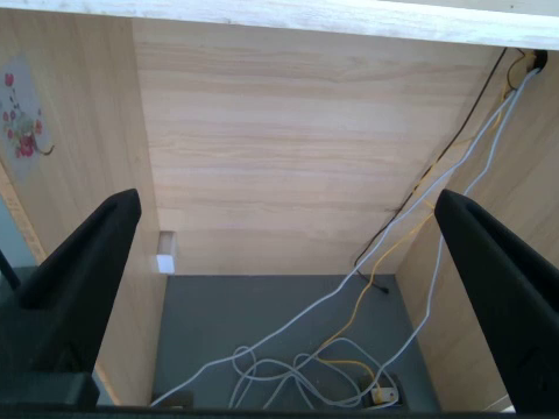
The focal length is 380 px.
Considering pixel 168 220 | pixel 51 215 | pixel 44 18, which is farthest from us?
pixel 168 220

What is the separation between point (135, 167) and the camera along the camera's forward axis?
2.282 ft

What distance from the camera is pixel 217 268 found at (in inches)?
45.07

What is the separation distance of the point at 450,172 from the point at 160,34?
0.724 m

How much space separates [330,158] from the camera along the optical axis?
0.901 m

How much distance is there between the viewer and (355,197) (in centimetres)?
100.0

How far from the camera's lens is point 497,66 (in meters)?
0.778

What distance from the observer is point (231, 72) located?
72.2 cm

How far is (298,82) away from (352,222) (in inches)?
17.97

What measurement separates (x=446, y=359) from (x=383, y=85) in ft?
2.318

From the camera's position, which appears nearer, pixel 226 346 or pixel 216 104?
pixel 216 104

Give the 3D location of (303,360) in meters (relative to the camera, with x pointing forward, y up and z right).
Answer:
(1.034, -0.411, 0.064)

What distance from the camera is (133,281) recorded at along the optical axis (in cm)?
71.3

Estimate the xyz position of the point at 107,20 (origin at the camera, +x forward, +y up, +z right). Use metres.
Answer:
(0.518, 0.259, -0.235)

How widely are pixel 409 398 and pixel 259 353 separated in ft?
1.362

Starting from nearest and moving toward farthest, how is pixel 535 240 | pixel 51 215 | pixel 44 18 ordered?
pixel 44 18 < pixel 51 215 < pixel 535 240

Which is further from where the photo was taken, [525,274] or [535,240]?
[535,240]

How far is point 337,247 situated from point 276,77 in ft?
1.869

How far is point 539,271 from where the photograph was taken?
0.095m

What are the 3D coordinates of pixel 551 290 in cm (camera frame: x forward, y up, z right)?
(9.1, -1.9, 6.3)

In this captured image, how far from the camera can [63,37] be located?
14.90 inches

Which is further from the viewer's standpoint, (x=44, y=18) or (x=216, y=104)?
(x=216, y=104)

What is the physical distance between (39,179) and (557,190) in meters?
0.807
